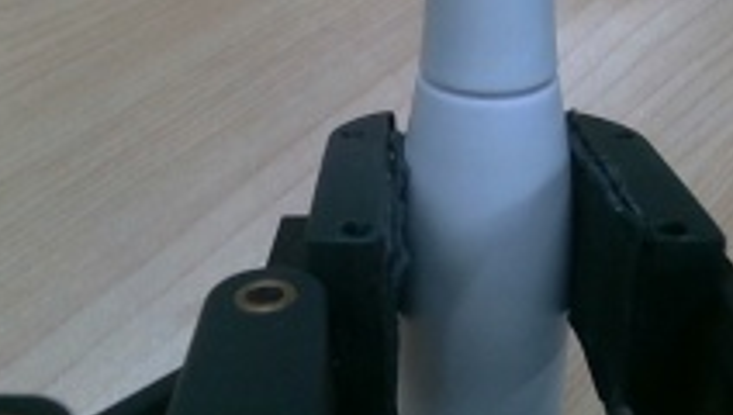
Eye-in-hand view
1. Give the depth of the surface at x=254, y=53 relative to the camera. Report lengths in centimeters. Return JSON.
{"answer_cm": 22.5}
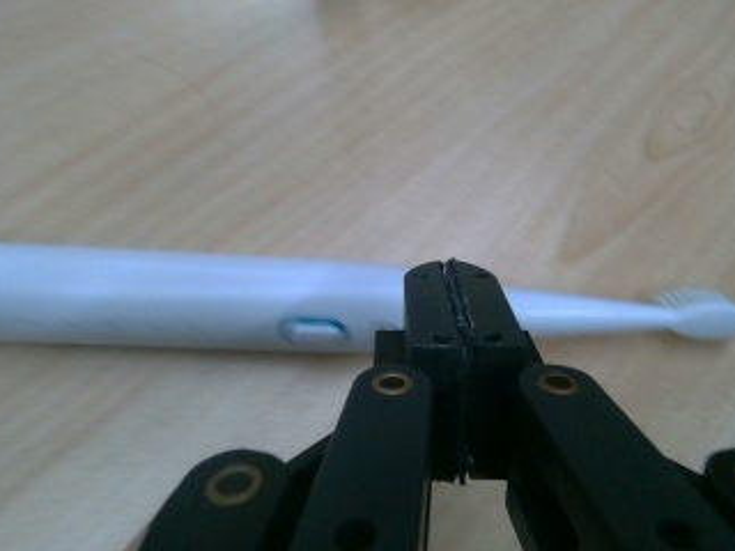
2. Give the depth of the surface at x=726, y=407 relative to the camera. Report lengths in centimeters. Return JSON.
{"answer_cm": 13.7}
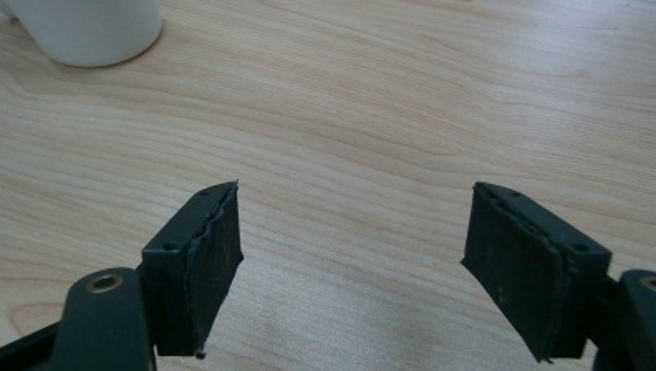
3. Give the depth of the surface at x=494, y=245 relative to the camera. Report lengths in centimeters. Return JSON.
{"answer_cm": 8.7}
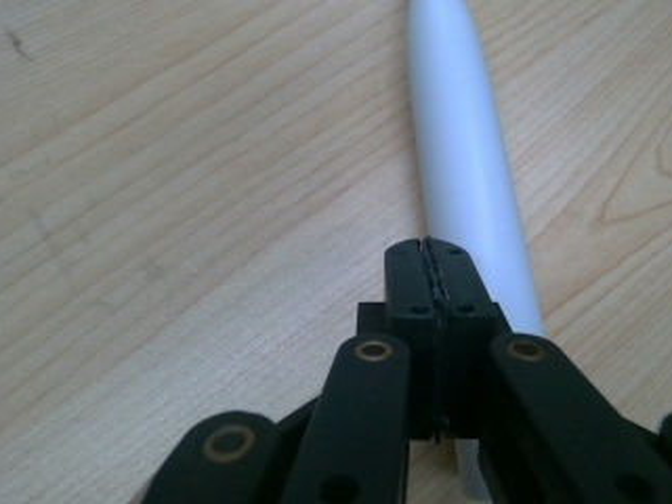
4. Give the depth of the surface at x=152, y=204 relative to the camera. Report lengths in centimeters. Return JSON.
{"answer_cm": 14.1}
